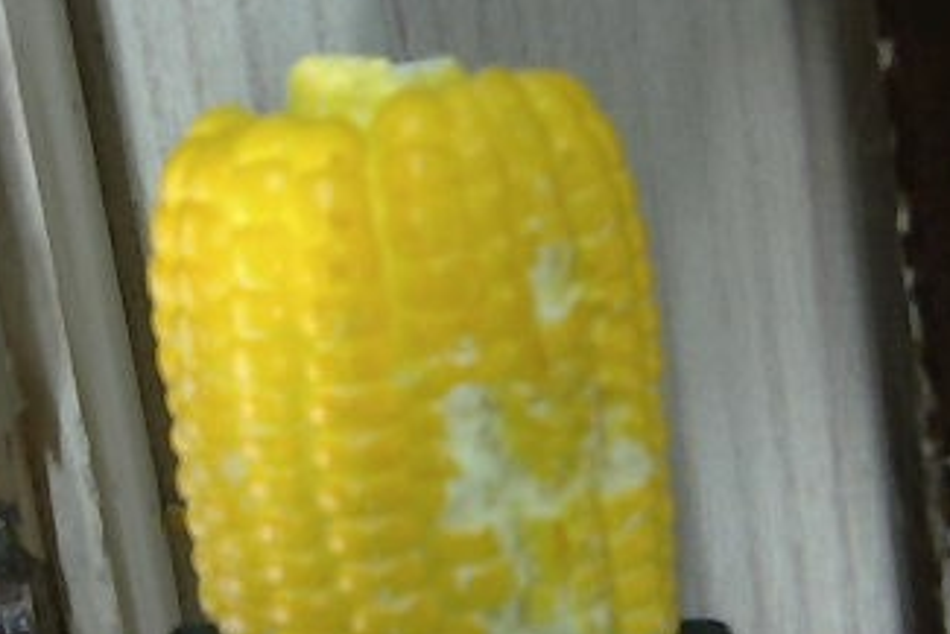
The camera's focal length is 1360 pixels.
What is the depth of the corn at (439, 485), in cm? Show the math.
True size ≈ 5.1 cm
Edges: (185, 503), (669, 470)
Size in pixels = √((669 - 185)² + (503 - 470)²) = 485 px
Distance = focal length · true size / size in pixels = 1360 · 5.1 / 485 = 14.3 cm
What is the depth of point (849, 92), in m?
0.231
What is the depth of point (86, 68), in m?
0.236
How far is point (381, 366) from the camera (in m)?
0.129
